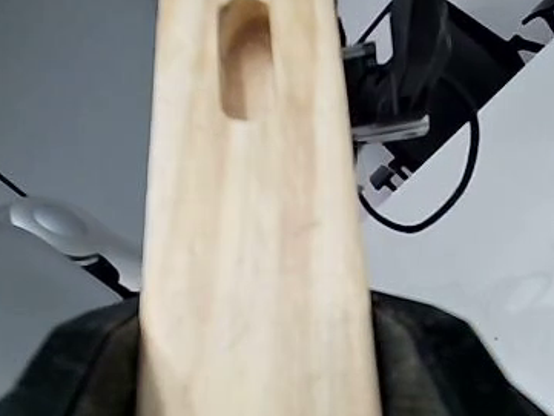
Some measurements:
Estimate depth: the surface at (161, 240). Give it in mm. About 83 mm
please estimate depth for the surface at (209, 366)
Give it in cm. About 7.2 cm
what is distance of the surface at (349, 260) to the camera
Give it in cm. About 8.1 cm
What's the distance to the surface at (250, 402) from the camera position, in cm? About 7.0 cm
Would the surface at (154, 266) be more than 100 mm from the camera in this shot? No
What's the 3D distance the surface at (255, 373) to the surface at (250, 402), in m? About 0.005 m
